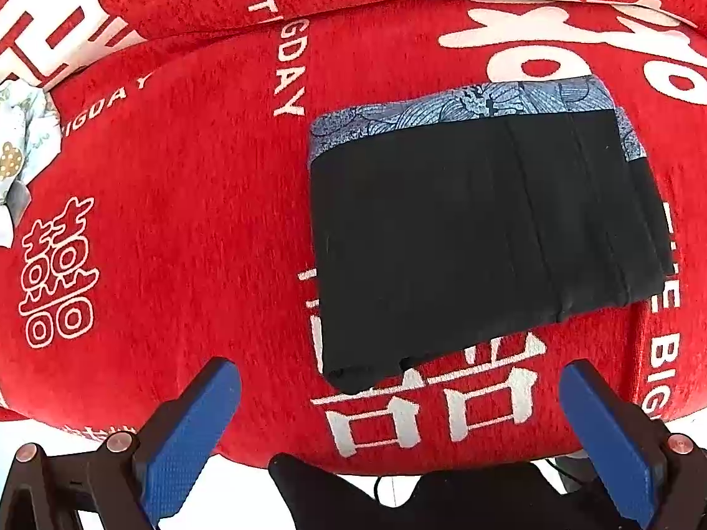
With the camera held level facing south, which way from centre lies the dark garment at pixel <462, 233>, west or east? west
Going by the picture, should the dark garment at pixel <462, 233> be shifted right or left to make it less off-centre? left
